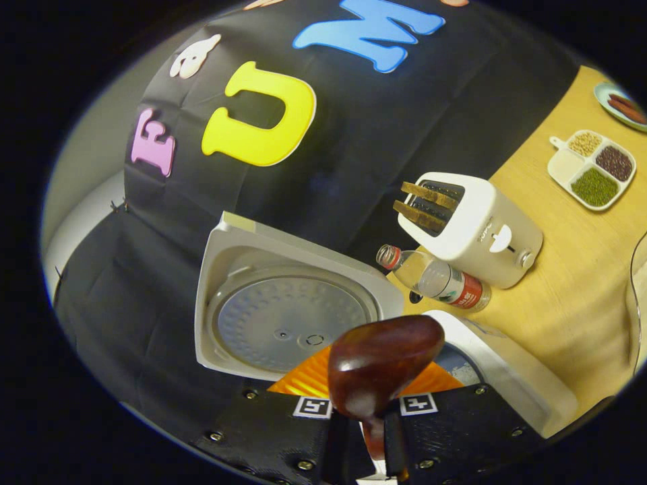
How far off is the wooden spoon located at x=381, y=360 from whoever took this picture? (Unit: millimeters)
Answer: approx. 53 millimeters
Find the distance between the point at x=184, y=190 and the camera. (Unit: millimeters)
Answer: approx. 619 millimeters
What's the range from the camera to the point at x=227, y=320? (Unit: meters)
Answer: approx. 0.196 meters
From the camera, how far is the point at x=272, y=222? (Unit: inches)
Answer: approx. 24.6 inches
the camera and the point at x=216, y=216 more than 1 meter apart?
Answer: no
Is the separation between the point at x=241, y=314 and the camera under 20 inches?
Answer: yes
